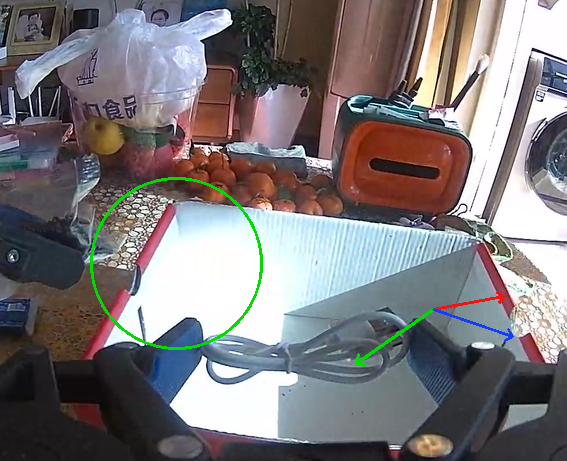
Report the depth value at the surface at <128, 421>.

~63 mm

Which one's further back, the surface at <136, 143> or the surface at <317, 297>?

The surface at <136, 143>

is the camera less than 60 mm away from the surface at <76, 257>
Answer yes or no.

No

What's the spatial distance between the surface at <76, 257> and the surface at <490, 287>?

~298 mm

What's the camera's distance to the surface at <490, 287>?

~312 mm

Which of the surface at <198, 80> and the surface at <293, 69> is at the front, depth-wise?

The surface at <198, 80>

